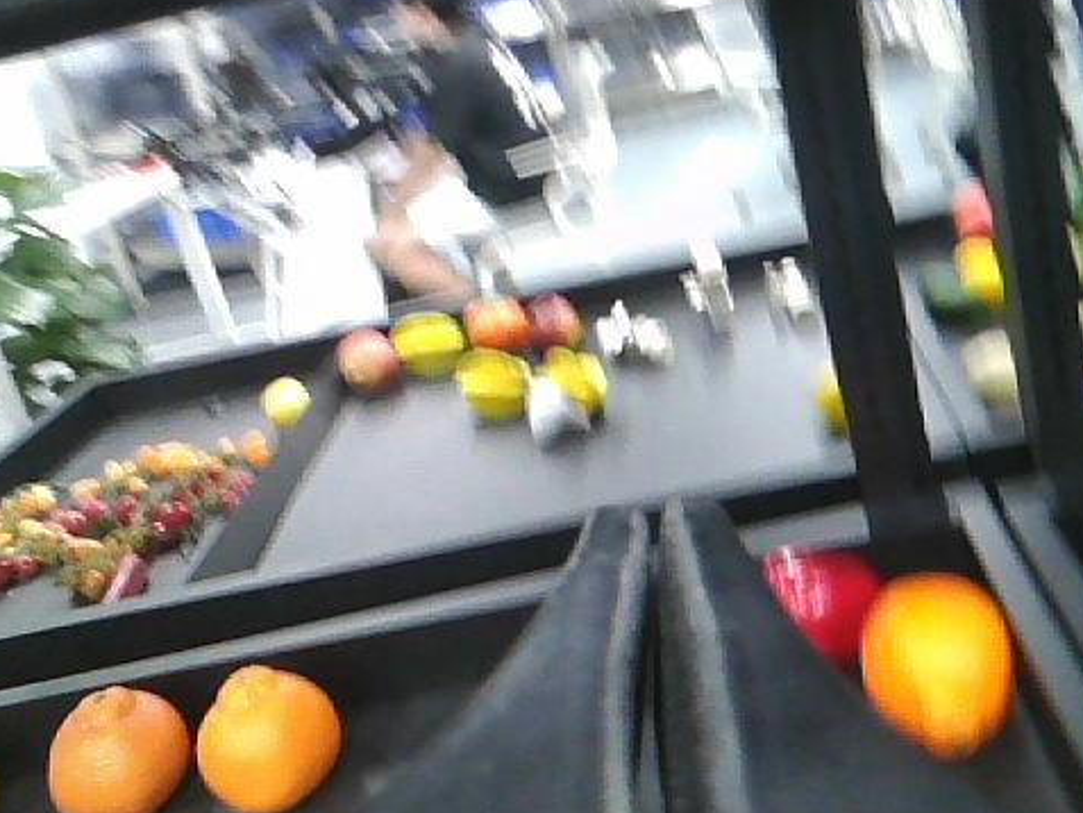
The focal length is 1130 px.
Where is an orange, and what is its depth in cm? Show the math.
Pixel: (934, 657)
Opposite edges: (861, 666), (1013, 666)
Size in the image = 1013 - 861 = 152 px
Physical size ~ 9.1 cm
Depth = focal length * physical size / size in the image = 1130 * 9.1 / 152 = 67.7 cm
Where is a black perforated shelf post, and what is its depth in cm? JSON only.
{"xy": [850, 189], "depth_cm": 78.6}
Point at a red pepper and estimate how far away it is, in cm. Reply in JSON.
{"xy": [820, 589], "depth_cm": 79.3}
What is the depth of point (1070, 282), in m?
0.664
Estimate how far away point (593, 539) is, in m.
0.109
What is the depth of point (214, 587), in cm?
101.0
